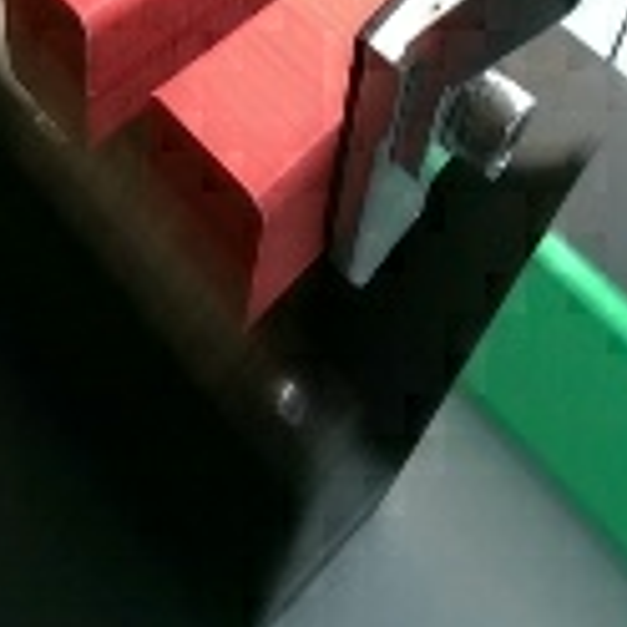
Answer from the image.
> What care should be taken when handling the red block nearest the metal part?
Grip it gently and avoid the metal.
> Of pixel <523, 290> and pixel <452, 98>, which is a longer way from the camera?
Pixel <523, 290>.
> what is distance of the dark fixture at <83, 346> to the camera
No need to be exact.
Approximately 108 mm.
> does pixel <164, 589> sit closer to the lens than pixel <573, 498> does
Yes.
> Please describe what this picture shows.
The picture is a blurry close-up of red blocks on a dark, angular fixture beside a metallic part, with a green object and a grey surface at the right.
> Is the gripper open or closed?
It cannot be determined from this view.
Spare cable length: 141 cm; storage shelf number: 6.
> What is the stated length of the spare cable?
141 cm
